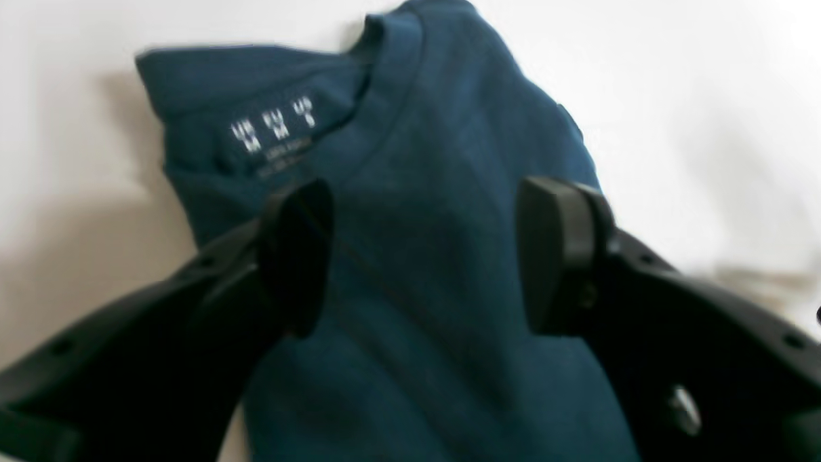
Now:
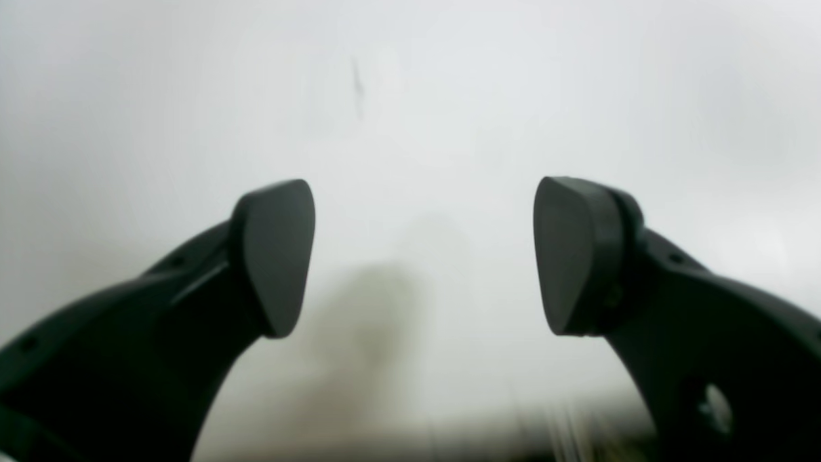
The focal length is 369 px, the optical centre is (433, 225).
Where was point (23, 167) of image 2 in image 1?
out of view
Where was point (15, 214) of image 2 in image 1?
out of view
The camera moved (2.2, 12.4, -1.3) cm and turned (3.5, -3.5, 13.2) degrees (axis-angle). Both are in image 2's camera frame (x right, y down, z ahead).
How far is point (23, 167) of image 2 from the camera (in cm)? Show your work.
In image 1: out of view, so can't triangulate
Estimated depth: about 18.2 cm
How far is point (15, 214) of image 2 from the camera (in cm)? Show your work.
In image 1: out of view, so can't triangulate
Estimated depth: about 17.4 cm
